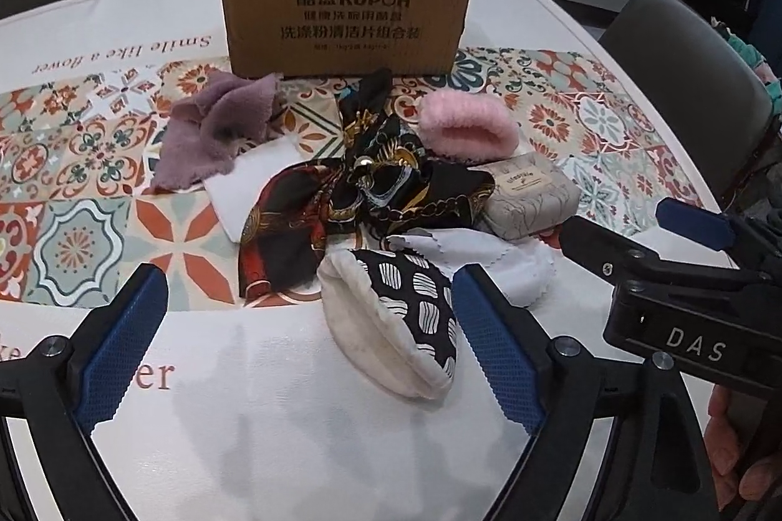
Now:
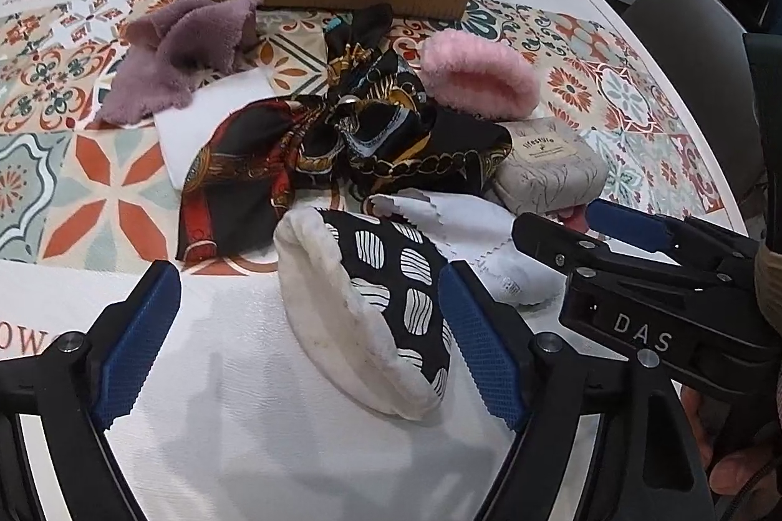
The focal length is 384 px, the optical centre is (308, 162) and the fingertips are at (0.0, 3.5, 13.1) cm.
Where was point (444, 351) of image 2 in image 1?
[450, 344]
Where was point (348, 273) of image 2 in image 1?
[377, 294]
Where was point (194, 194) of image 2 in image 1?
[249, 245]
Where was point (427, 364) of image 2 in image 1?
[438, 354]
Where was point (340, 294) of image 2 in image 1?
[372, 308]
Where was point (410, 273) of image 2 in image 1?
[421, 290]
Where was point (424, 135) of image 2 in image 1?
[424, 186]
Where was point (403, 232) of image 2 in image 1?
[413, 261]
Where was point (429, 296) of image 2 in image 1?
[436, 306]
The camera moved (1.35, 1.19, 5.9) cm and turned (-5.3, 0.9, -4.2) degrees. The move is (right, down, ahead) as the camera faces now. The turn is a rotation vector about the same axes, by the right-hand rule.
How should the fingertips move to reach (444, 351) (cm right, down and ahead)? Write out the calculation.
Match in image 1: (450, 344)
Lens distortion: too large to triangulate
Estimated depth ~ 13.6 cm
Right of the camera ~ 5.5 cm
Down from the camera ~ 7.7 cm
From the fingertips = (right, down, depth) - fingertips = (5.5, 7.7, 13.6) - (0.0, 3.5, 13.1) = (5.5, 4.2, 0.5) cm
Is that point where the fingertips would close? no
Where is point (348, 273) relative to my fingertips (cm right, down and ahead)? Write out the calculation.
Match in image 1: (377, 294)
Lens distortion: too large to triangulate
Estimated depth ~ 13.8 cm
Right of the camera = (x - centre x) * depth / focal length = (348 - 308) * 13.8 / 384 = 1.4 cm
Down from the camera = (y - centre y) * depth / focal length = (273 - 162) * 13.8 / 384 = 4.0 cm
From the fingertips = (right, down, depth) - fingertips = (1.4, 4.0, 13.8) - (0.0, 3.5, 13.1) = (1.4, 0.5, 0.7) cm
Is that point where the fingertips would close? maybe
